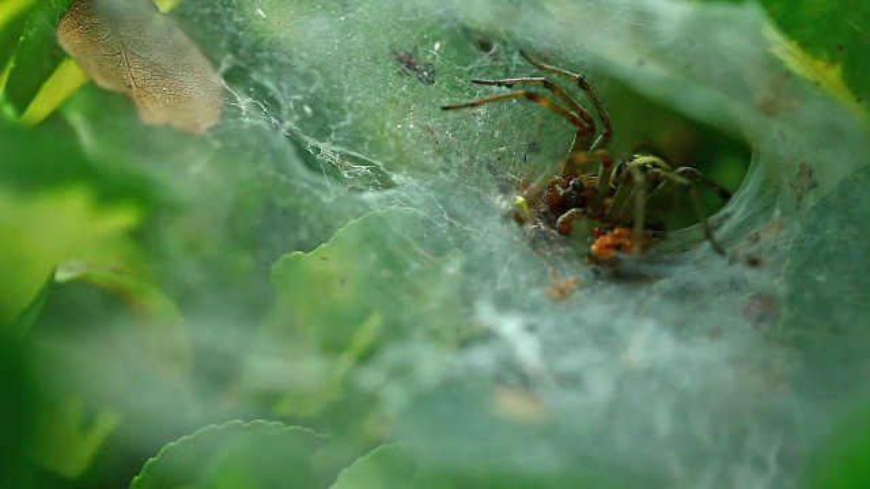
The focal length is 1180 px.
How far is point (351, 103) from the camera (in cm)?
13.7
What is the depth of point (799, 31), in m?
0.123
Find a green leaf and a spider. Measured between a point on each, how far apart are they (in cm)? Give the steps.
Green leaf: at (355, 306), depth ≈ 12.4 cm
Spider: at (611, 184), depth ≈ 14.2 cm
Gap in the image plane ≈ 3.3 cm
Depth gap = 14.2 - 12.4 = 1.8 cm
Total distance = sqrt(gap in the image plane^2 + depth gap^2) = sqrt(3.3^2 + 1.8^2) = 3.8 cm
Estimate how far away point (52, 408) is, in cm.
11.9
